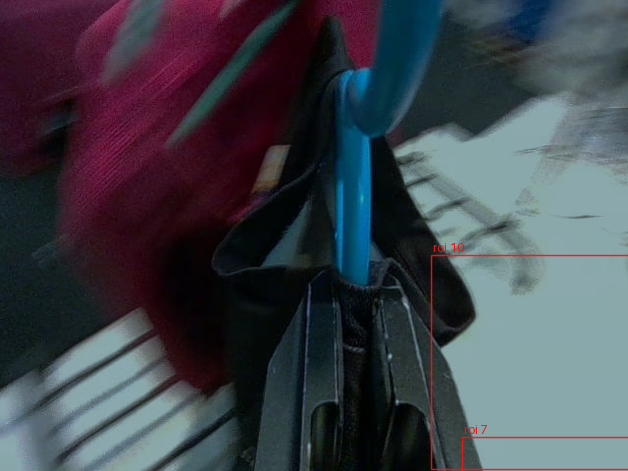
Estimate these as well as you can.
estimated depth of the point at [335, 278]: 3.6 inches
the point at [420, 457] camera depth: 2.5 inches
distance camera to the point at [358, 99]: 3.0 inches
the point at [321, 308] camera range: 3.3 inches
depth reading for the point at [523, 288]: 37.5 inches
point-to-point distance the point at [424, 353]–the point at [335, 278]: 1.0 inches
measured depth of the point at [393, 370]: 2.7 inches
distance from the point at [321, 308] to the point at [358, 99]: 1.7 inches
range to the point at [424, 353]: 2.9 inches
